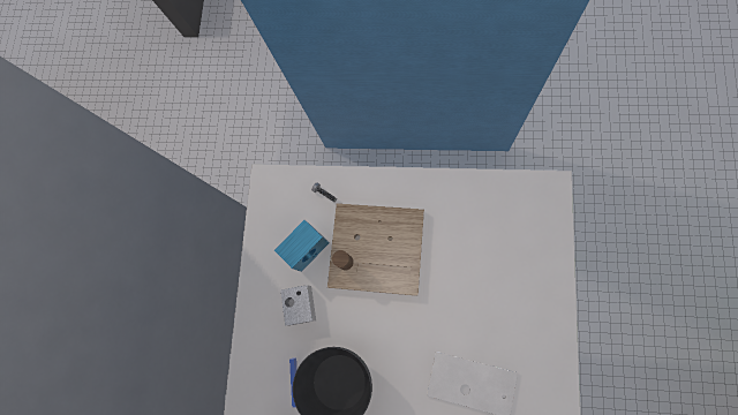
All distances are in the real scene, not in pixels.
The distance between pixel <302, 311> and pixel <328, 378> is 14.6 centimeters.
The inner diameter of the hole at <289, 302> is 2.0 centimeters.
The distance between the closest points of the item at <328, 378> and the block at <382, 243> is 11.8 centimeters.
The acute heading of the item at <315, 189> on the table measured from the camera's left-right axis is 34°.
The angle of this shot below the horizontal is 76°.
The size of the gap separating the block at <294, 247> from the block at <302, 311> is 3.4 centimeters.
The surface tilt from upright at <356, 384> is 90°.
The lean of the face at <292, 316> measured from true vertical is 90°.
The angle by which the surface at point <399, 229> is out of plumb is 90°.
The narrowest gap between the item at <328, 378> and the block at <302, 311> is 6.1 centimeters.
